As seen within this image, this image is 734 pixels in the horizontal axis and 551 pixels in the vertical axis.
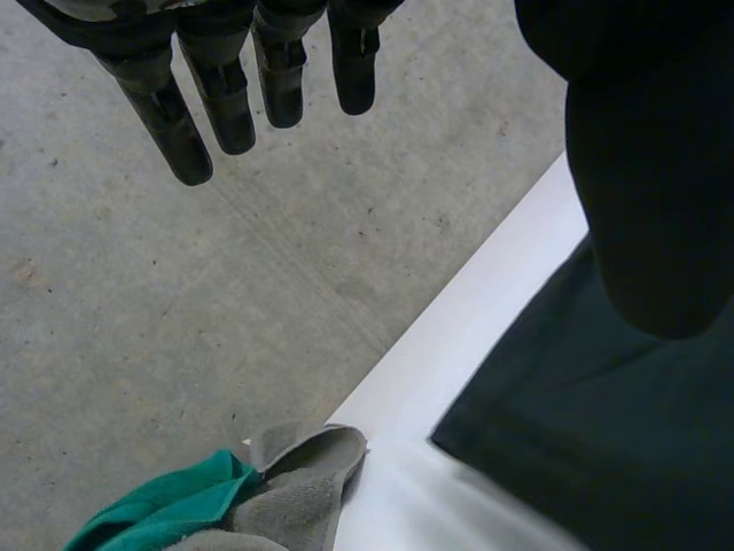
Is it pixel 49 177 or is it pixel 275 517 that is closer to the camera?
pixel 275 517

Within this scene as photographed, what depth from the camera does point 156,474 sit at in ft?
1.872

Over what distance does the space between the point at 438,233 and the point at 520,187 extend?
0.588 ft

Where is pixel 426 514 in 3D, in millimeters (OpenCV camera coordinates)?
(40, 164, 311)

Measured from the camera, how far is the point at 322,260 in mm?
659

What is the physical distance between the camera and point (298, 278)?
2.119 feet

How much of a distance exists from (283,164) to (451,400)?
1.374 ft

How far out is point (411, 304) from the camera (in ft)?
2.278

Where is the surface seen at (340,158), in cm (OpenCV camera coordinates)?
(-4.2, -18.1, 67.9)

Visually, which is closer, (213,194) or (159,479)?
(159,479)

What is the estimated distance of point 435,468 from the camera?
1.129 feet

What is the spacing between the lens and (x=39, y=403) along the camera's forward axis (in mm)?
538

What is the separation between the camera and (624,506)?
21.1cm

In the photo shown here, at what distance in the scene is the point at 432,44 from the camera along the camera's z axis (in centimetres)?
74.5

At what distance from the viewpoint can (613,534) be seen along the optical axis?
0.205 meters

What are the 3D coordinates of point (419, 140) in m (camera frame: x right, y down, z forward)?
(0.082, -0.223, 0.722)

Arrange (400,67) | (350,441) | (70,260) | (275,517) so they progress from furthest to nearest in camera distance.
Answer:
(400,67), (70,260), (350,441), (275,517)

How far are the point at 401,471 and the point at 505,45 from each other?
73.8 centimetres

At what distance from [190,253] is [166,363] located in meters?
0.148

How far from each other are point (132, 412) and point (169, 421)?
46 mm

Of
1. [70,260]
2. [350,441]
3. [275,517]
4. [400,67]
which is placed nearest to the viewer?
[275,517]

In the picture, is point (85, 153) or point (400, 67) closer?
point (85, 153)

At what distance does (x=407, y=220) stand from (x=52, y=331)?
0.501m
